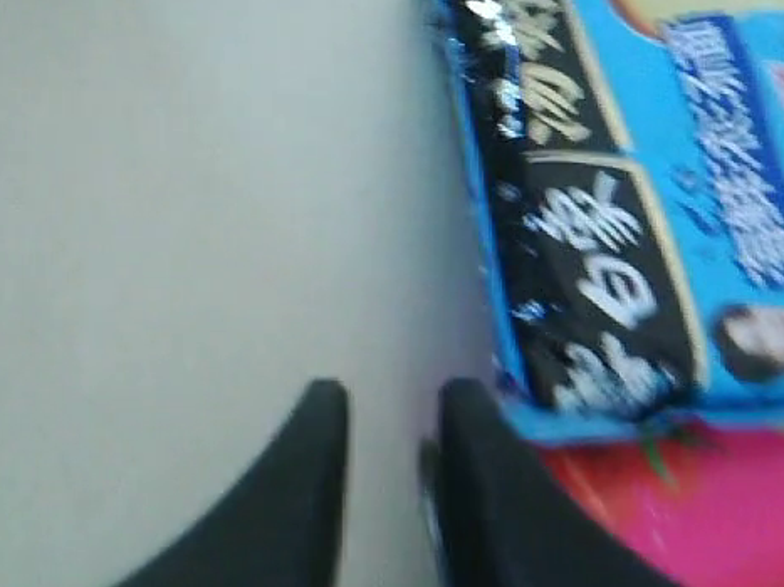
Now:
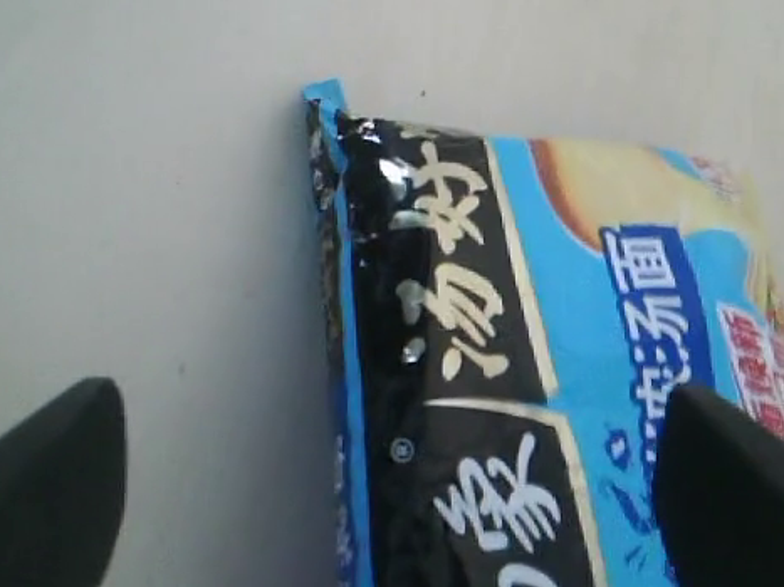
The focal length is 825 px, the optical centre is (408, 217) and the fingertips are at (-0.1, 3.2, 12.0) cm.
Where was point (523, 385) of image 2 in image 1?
[600, 143]
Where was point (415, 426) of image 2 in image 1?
[516, 176]
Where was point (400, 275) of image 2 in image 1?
[492, 77]
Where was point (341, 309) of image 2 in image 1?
[456, 112]
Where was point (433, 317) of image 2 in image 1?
[524, 104]
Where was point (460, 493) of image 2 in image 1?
[553, 213]
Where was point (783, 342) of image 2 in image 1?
out of view
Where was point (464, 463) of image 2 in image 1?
[552, 192]
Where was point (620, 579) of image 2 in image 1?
[692, 267]
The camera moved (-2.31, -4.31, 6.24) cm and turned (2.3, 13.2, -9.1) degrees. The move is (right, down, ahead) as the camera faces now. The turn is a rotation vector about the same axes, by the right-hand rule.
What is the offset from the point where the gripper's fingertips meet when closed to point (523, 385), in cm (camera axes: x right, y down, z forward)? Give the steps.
In image 1: (600, 143)
Lens distortion: small
With the camera's turn undone = (600, 143) rotated by (-2.3, -13.2, 9.1) degrees = (413, 193)
Parallax in y = 193 - 385 = -192 px
Pixels from centre = 193 - 217 = -24 px
Depth = (focal length * move down - pixels from centre * move ahead) / parallax = (825 * (-4.31) - (-24) * 6.24) / (-192) = (-3555.75 - (-149.76)) / (-192) = -3405.99 / (-192) = 17.7 cm
Right of the camera = (x - centre x) * depth / focal length = (523 - 408) * 17.7 / 825 = 2.5 cm
Down from the camera = (y - centre y) * depth / focal length = (385 - 217) * 17.7 / 825 = 3.6 cm
Offset = (right, down, depth) - fingertips = (2.5, 3.6, 17.7) - (-0.1, 3.2, 12.0) = (2.6, 0.4, 5.7) cm
Between the fingers? no
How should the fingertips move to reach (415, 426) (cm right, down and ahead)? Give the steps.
In image 1: (516, 176)
Lens distortion: small
With the camera's turn undone = (516, 176) rotated by (-2.3, -13.2, 9.1) degrees = (328, 212)
Parallax in y = 212 - 426 = -214 px
Pixels from centre = 212 - 217 = -5 px
Depth = (focal length * move down - pixels from centre * move ahead) / parallax = (825 * (-4.31) - (-5) * 6.24) / (-214) = (-3555.75 - (-31.2)) / (-214) = -3524.55 / (-214) = 16.5 cm
Right of the camera = (x - centre x) * depth / focal length = (415 - 408) * 16.5 / 825 = 0.1 cm
Down from the camera = (y - centre y) * depth / focal length = (426 - 217) * 16.5 / 825 = 4.2 cm
Offset = (right, down, depth) - fingertips = (0.1, 4.2, 16.5) - (-0.1, 3.2, 12.0) = (0.2, 1.0, 4.5) cm
Between the fingers? no
